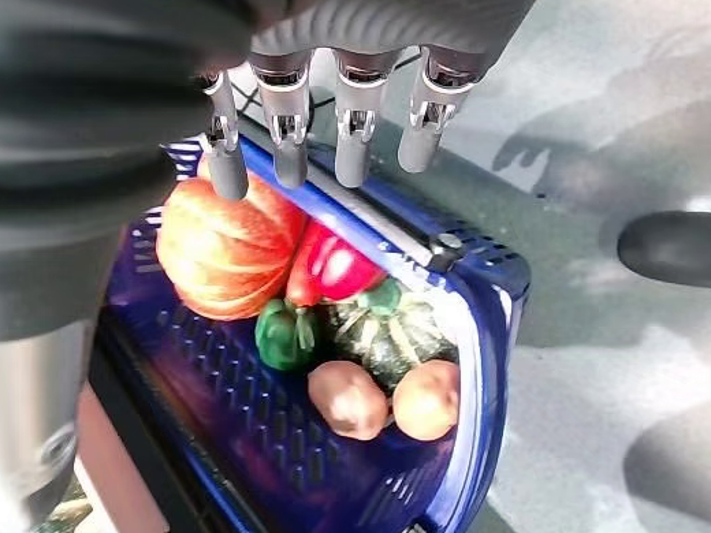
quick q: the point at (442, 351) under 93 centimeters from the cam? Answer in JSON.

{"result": true}

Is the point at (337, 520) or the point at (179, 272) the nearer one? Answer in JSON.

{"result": "point at (337, 520)"}

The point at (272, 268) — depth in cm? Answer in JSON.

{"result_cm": 50.0}

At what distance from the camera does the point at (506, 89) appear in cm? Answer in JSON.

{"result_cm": 60.1}

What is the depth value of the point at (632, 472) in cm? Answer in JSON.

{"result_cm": 60.5}

